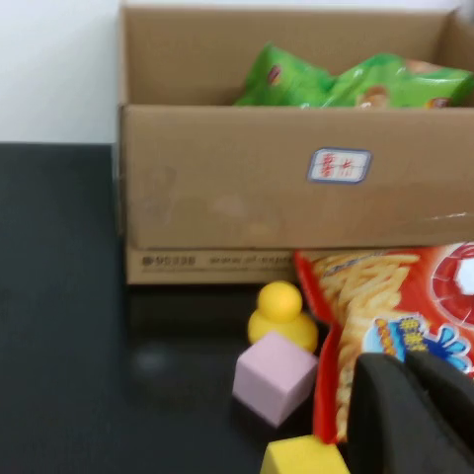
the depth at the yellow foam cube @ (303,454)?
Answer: 318 millimeters or so.
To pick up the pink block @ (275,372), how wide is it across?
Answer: I'd put it at 48 millimeters.
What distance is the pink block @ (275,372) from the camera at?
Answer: It's about 362 millimeters away.
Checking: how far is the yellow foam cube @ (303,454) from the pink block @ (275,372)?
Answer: I get 56 millimeters.
